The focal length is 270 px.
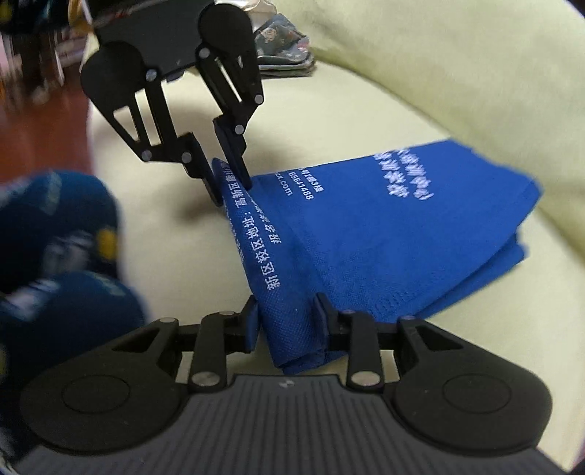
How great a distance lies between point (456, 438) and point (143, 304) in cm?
19.7

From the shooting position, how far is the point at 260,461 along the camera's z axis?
0.111 ft

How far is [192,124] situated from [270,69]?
235mm

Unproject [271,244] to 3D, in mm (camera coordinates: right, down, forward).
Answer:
(-9, 0, 161)

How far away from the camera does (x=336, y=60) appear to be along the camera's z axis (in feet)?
2.01

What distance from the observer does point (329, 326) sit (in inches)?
4.01

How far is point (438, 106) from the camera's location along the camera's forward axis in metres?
0.45

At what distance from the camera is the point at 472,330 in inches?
7.49

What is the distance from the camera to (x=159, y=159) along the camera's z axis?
6.45 inches

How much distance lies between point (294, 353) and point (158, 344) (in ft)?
0.22

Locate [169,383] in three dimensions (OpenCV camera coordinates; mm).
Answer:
(-28, 33, 54)

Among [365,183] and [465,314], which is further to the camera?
[365,183]

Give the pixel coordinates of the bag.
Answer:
[365, 238]

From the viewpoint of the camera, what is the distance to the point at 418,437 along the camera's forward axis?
0.04 m

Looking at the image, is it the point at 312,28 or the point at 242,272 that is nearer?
the point at 242,272

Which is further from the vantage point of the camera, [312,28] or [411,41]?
[312,28]

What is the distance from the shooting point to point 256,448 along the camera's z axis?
3.7cm

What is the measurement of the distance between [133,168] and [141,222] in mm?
85
